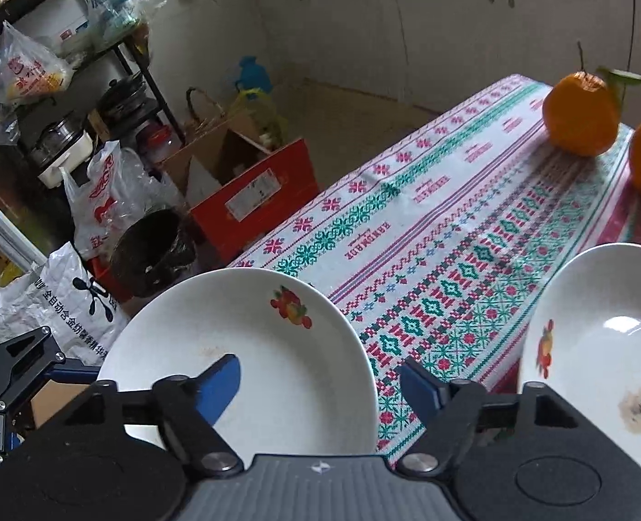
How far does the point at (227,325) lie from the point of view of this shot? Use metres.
Looks like 0.19 m.
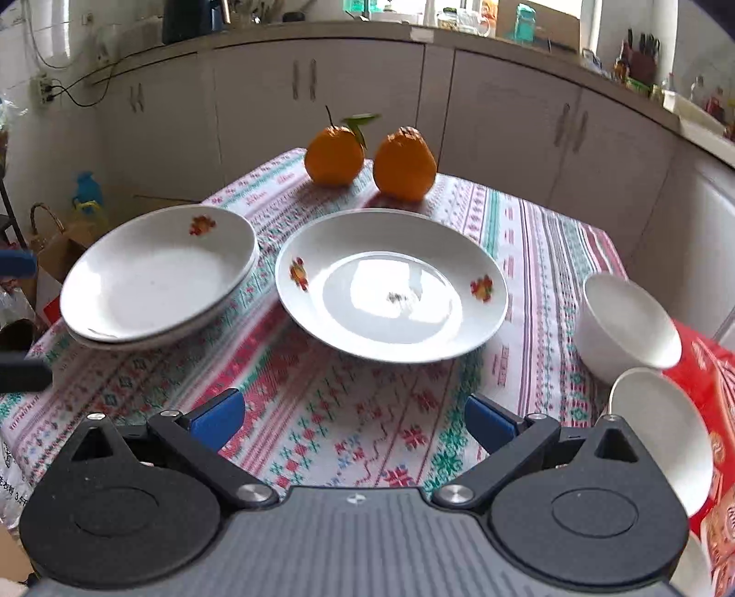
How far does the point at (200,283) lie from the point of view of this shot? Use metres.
Looks like 0.28 m.
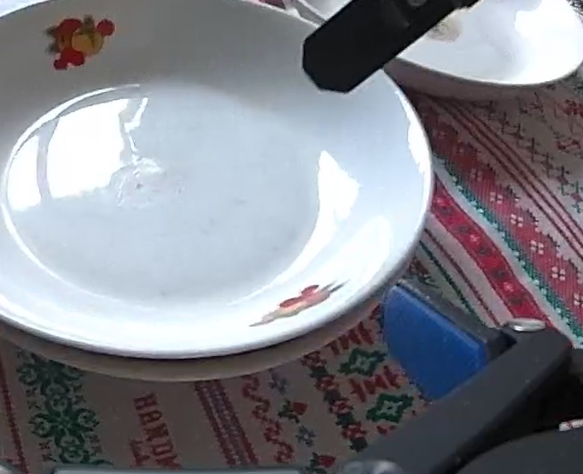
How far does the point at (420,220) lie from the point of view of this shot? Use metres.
Looks like 0.19 m.
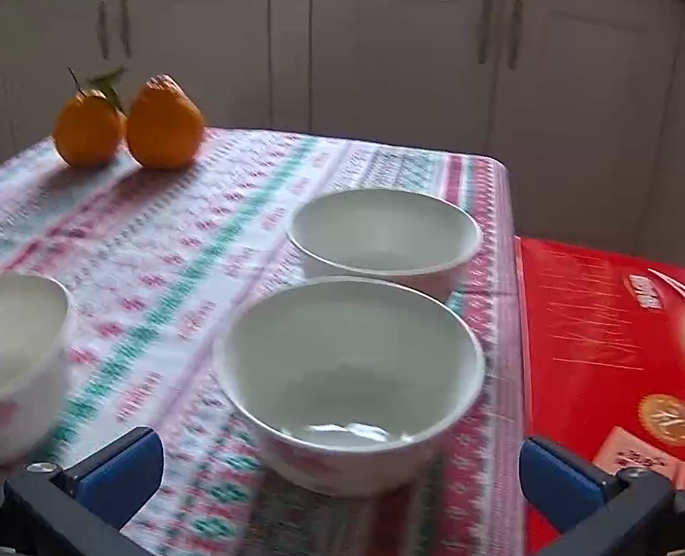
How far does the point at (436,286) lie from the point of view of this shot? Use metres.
Looks like 0.29 m.
